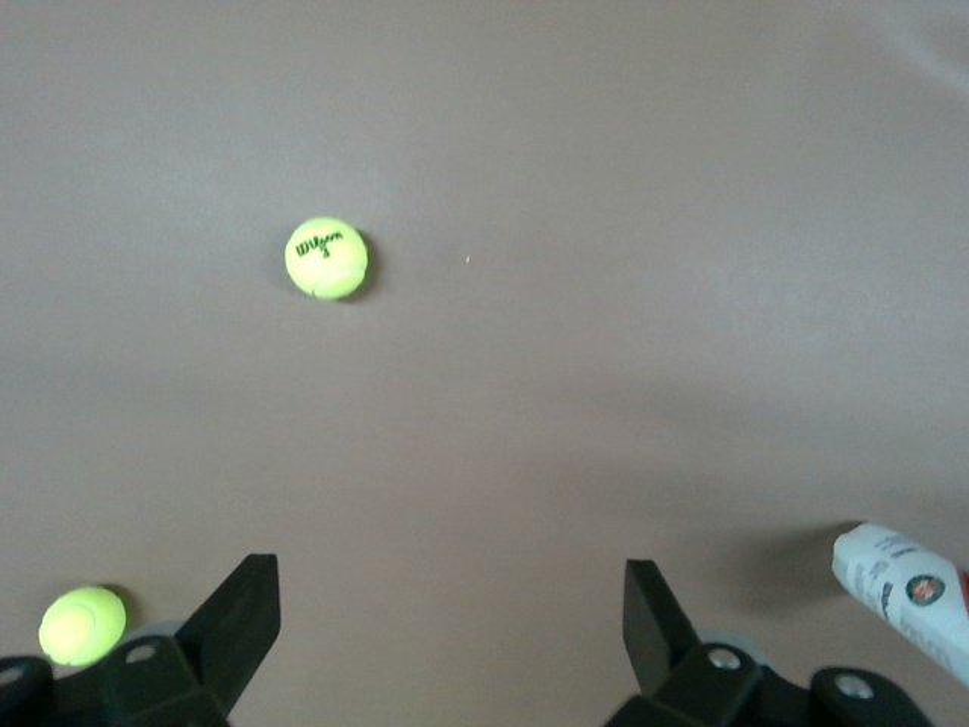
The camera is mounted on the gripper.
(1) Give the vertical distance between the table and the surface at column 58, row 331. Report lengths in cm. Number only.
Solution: 0.0
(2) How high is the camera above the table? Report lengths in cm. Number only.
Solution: 55.3
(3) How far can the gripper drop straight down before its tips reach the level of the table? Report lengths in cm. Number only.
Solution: 39.8
